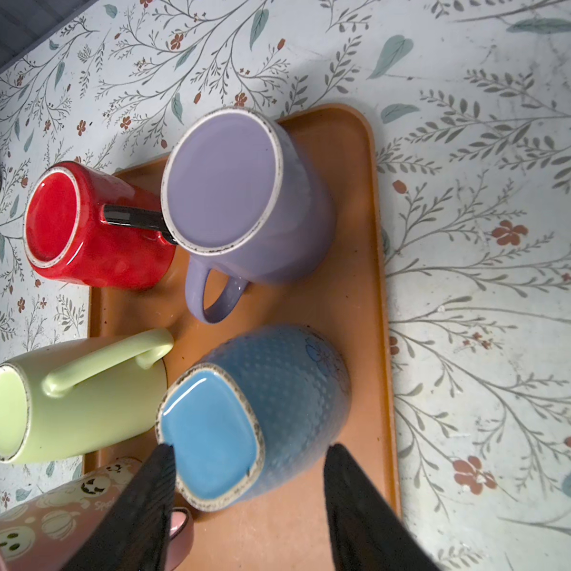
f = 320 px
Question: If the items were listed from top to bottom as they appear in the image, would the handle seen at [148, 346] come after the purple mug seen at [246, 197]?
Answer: yes

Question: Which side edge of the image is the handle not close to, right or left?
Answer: right

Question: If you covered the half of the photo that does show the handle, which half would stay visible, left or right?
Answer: right

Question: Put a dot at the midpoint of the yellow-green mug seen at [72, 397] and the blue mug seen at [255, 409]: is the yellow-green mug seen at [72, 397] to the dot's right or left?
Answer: left

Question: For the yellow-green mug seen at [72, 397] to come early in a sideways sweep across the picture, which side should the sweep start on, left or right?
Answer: left

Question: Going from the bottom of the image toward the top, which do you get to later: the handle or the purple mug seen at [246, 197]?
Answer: the purple mug

